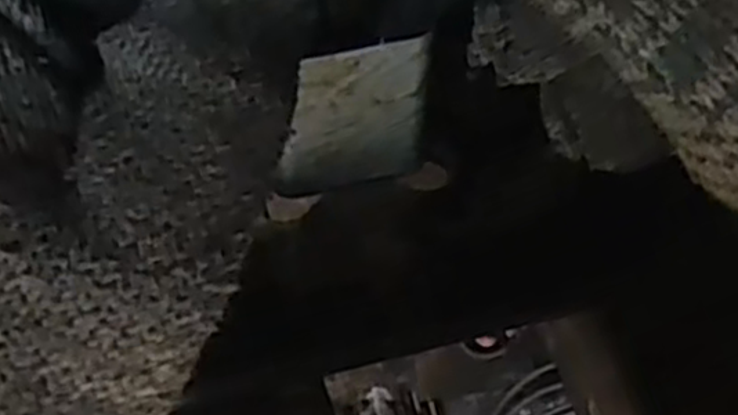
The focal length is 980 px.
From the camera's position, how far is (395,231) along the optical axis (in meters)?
0.258

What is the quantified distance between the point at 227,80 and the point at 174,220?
0.073 ft

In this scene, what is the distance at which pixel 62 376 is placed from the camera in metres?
0.140

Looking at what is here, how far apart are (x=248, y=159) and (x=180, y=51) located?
19 mm

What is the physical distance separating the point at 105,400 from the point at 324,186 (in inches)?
4.91

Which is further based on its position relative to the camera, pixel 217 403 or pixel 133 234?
pixel 217 403

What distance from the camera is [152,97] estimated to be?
5.69 inches

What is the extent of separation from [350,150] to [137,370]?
0.385 feet

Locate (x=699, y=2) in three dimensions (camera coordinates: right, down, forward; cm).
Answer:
(5.1, -3.1, 15.1)

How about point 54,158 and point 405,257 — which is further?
point 405,257

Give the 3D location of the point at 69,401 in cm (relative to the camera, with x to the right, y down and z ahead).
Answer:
(-4.4, 2.8, 14.3)

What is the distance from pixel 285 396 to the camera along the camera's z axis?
240 mm

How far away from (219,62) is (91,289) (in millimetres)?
38

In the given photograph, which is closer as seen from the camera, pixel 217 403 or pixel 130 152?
pixel 130 152

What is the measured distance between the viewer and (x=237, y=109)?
0.485ft

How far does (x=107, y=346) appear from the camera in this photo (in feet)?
0.467

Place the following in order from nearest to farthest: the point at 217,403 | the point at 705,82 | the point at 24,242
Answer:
the point at 24,242 → the point at 705,82 → the point at 217,403

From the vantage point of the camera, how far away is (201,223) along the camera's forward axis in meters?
0.146

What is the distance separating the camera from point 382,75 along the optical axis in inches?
9.13

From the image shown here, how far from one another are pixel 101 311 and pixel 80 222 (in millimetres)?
13

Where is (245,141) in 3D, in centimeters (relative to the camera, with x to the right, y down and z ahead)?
(-1.9, -1.0, 15.0)

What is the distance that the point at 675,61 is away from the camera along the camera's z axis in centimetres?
15.7

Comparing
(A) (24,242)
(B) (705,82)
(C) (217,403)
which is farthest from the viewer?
(C) (217,403)
